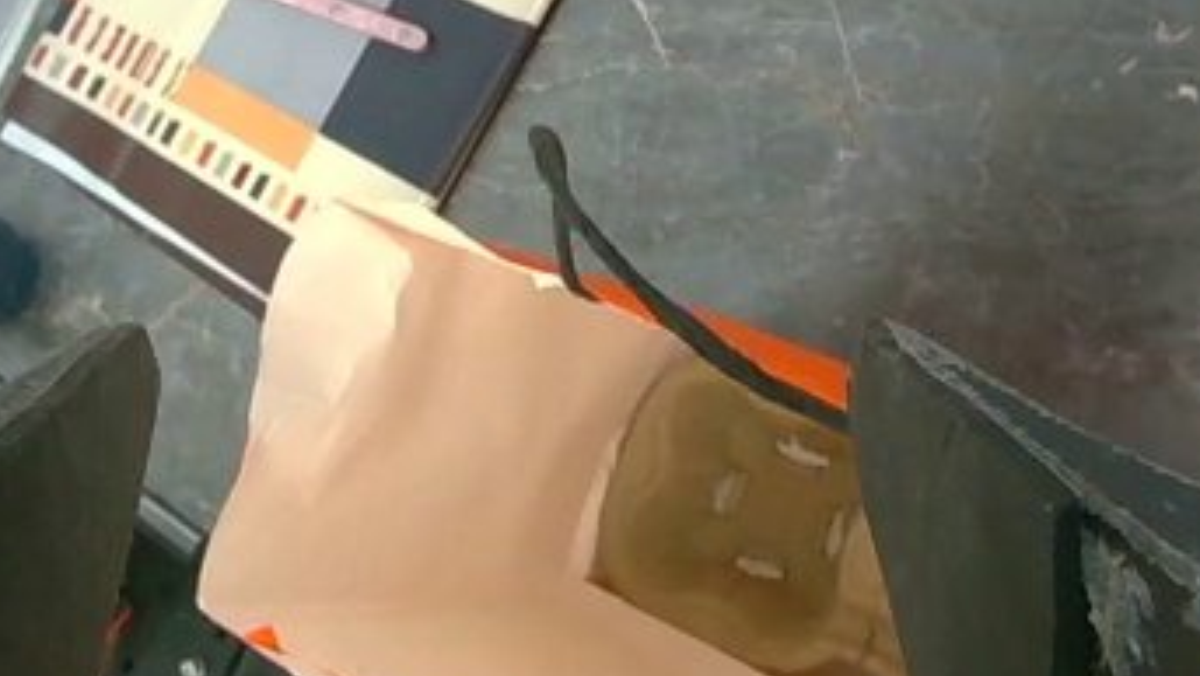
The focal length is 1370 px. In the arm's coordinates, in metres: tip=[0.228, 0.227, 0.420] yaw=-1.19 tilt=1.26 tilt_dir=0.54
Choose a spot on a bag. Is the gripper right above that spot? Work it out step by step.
Bag: at (544, 530)
Spot straight below the gripper: (1035, 569)
Gap right in the picture ≈ -0.148 m
Gap up in the picture ≈ 0.014 m
Picture right, in the arm's axes = (cos(yaw), sin(yaw)) = (cos(-1.19), sin(-1.19)) = (0.372, -0.928)
Picture up, in the arm's axes = (-sin(yaw), cos(yaw)) = (0.928, 0.372)
Move = gap right × picture right + gap up × picture up = -0.148 × (0.372, -0.928) + 0.014 × (0.928, 0.372) = (-0.042, 0.143) m
Goal = tip + move = (0.228, 0.227) + (-0.042, 0.143) = (0.186, 0.370) m
Length of the move = √((-0.042)² + 0.143²) = 0.149 m
Lined up (within 0.02 m)? 0.149 ≥ 0.02, so no
